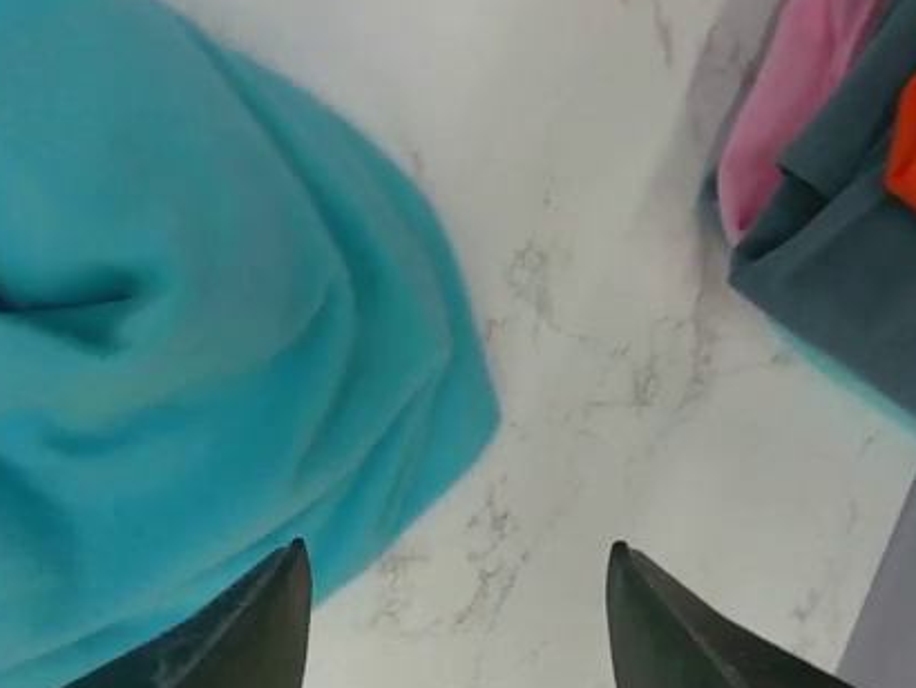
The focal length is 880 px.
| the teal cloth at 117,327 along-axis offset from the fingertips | 64 mm |
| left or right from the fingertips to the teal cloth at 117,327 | left |
